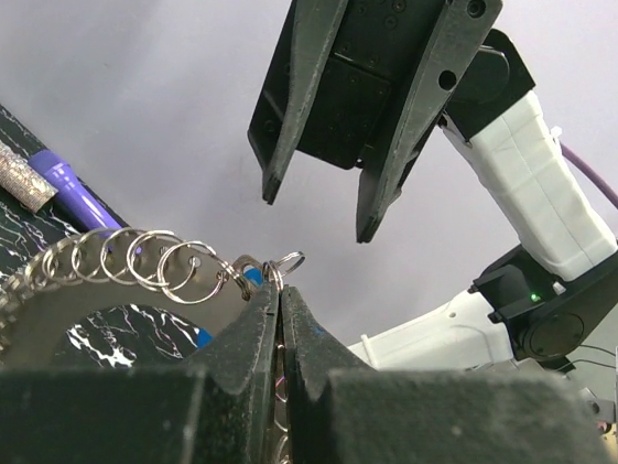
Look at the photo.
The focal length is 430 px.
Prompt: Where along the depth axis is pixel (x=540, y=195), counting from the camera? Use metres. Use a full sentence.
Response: The depth of pixel (x=540, y=195) is 0.355 m.

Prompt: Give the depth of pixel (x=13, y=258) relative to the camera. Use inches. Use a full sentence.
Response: Looking through the camera, pixel (x=13, y=258) is about 17.2 in away.

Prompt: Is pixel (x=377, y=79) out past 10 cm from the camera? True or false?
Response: True

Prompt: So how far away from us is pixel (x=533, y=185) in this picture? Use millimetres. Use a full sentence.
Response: Measured from the camera, pixel (x=533, y=185) is 349 mm away.

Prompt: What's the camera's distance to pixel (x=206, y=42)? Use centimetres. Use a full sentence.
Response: Pixel (x=206, y=42) sits 61.0 cm from the camera.

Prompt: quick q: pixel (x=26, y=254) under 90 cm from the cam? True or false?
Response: True

